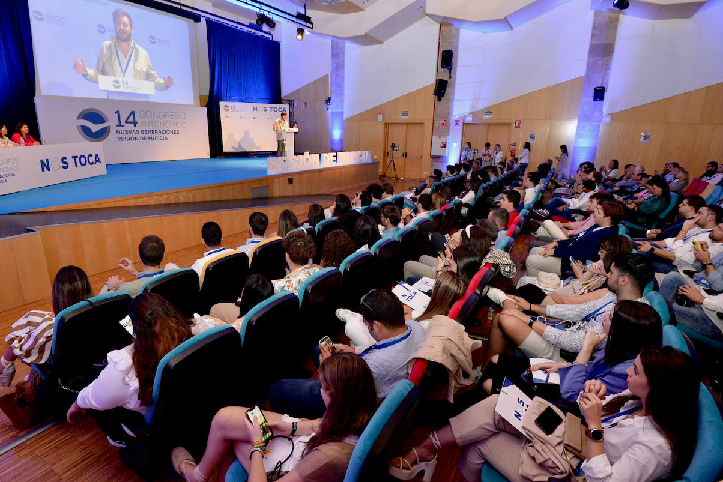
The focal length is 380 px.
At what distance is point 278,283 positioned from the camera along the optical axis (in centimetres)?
265

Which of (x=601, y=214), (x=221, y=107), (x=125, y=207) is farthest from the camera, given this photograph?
(x=221, y=107)

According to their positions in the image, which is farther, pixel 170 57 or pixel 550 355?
pixel 170 57

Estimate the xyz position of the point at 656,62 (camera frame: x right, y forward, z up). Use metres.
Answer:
(7.35, 9.99, 4.48)

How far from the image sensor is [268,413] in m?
1.50

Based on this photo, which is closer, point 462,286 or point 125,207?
point 462,286

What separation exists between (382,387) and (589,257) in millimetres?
2856

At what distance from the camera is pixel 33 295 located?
3.76 meters

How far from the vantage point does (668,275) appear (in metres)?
3.28

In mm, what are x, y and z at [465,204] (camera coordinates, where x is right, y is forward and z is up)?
(1633, 6155, 579)

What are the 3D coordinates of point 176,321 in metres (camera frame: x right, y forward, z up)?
(-0.83, 1.69, -0.36)

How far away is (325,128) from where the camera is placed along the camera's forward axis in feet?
49.9

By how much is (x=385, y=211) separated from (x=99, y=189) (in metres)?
4.75

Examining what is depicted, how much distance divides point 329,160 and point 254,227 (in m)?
6.91

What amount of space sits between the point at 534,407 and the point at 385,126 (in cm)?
1350

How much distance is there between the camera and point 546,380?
6.29ft

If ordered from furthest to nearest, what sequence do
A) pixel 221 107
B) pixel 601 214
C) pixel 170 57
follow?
pixel 221 107
pixel 170 57
pixel 601 214

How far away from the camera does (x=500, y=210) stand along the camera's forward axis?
4244mm

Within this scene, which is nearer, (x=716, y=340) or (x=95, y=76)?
(x=716, y=340)

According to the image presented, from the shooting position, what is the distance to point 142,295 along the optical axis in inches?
65.8

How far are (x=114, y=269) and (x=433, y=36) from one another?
11796 millimetres

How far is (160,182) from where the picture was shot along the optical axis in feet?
22.5

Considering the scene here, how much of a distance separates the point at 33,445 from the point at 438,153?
12859 millimetres
